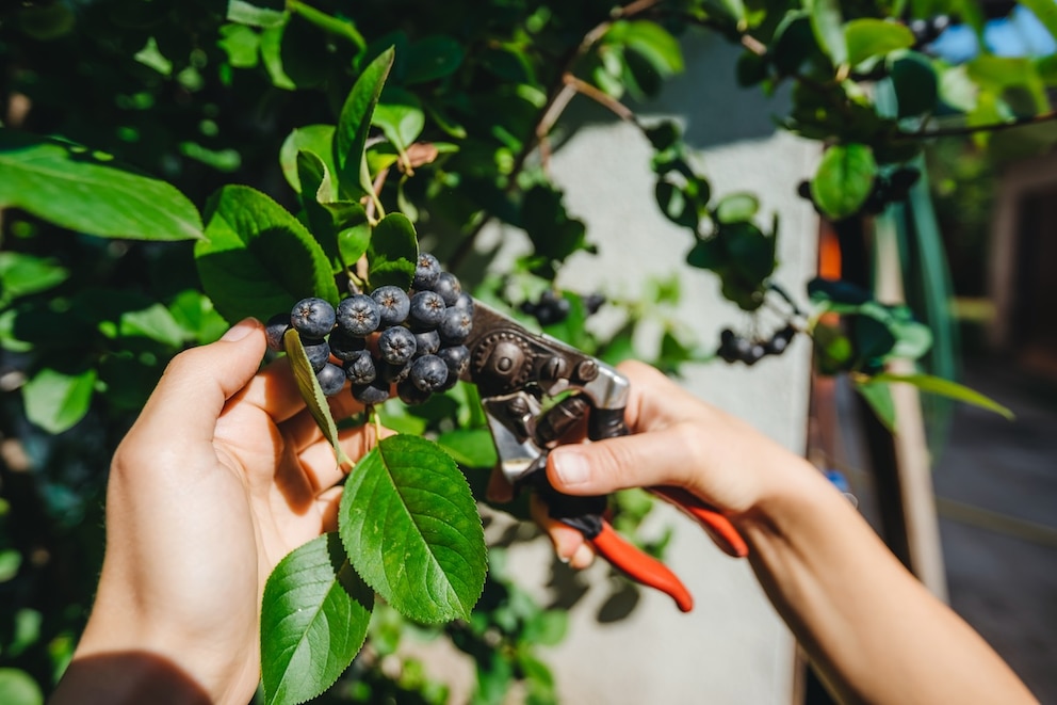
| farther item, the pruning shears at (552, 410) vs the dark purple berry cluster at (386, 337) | the pruning shears |
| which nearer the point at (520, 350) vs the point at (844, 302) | the point at (520, 350) |
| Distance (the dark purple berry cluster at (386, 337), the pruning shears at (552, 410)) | 10.9 cm |
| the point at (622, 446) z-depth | 34.5 cm |
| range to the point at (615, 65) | 47.4 cm |
